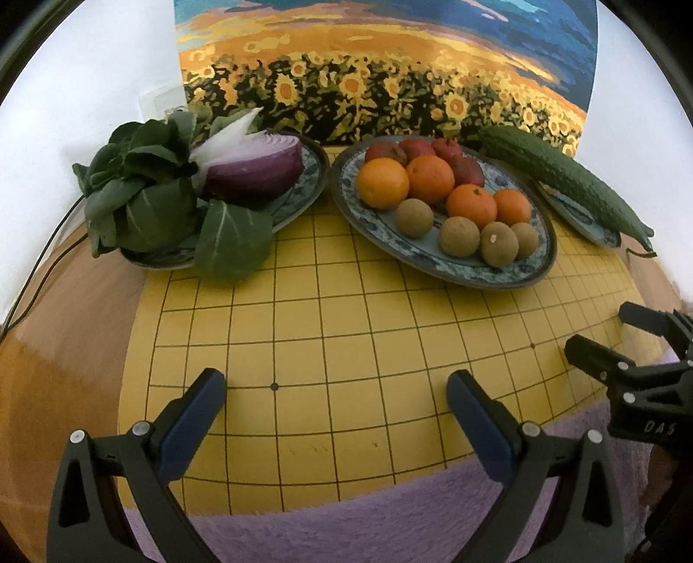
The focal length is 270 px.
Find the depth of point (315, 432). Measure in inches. 4.0in
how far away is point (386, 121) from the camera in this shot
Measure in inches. 8.8in
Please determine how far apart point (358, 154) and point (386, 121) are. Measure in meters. 0.073m
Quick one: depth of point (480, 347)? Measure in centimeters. 12.2cm
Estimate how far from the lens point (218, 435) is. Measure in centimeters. 9.9cm
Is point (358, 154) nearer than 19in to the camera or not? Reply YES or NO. YES
